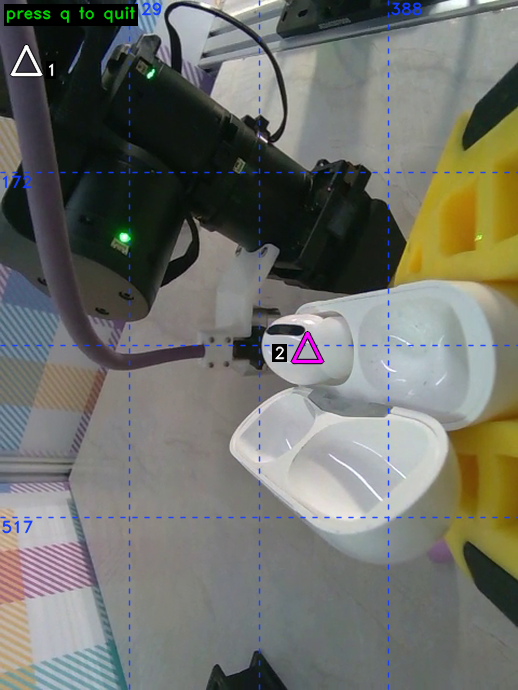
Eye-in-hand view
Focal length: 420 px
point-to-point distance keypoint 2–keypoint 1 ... 75 millimeters
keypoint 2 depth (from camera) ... 81 millimeters
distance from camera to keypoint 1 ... 79 millimeters
